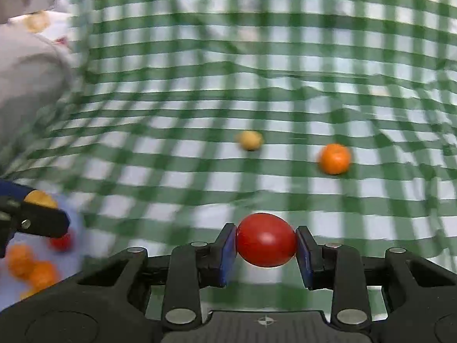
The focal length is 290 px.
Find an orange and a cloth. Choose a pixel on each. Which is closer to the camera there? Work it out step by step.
Orange: pixel (335, 156), depth ≈ 34.1 cm
Cloth: pixel (406, 35), depth ≈ 48.1 cm
Compare the depths: 34.1 < 48.1
Answer: orange
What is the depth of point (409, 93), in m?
0.480
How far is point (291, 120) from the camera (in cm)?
44.1
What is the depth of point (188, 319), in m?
0.056
